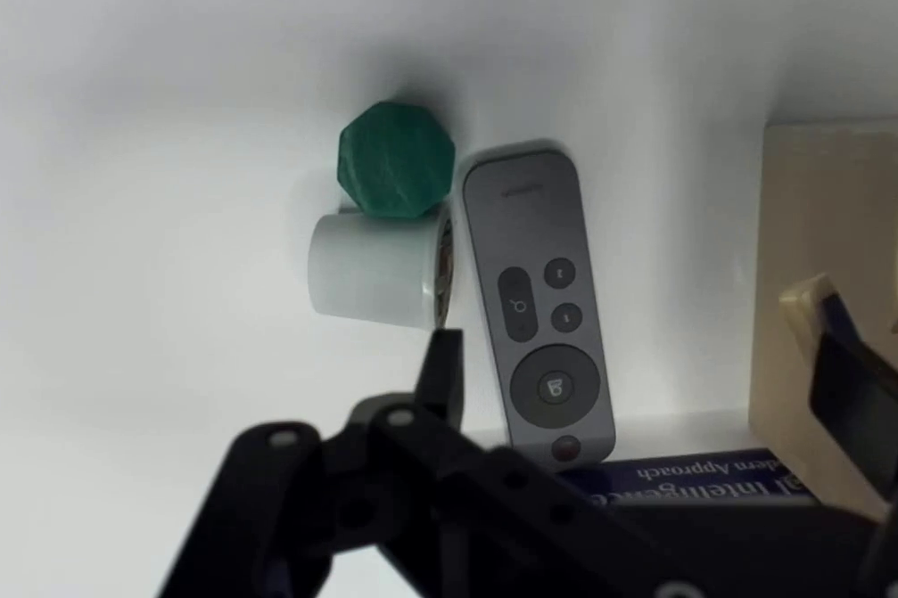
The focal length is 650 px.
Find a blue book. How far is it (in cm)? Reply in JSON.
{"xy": [694, 477], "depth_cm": 28.7}
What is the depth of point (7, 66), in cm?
23.1
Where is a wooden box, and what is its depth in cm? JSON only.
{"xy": [828, 214], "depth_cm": 23.3}
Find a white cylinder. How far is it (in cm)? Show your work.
Location: (374, 267)
Edges: (369, 321), (378, 219)
Apparent size = √((378 − 369)² + (321 − 219)²) = 102 px
True size ≈ 3.7 cm
Depth = focal length × true size ÷ apparent size = 650 × 3.7 ÷ 102 = 23.6 cm
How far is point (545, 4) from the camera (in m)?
0.249
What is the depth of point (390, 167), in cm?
22.1
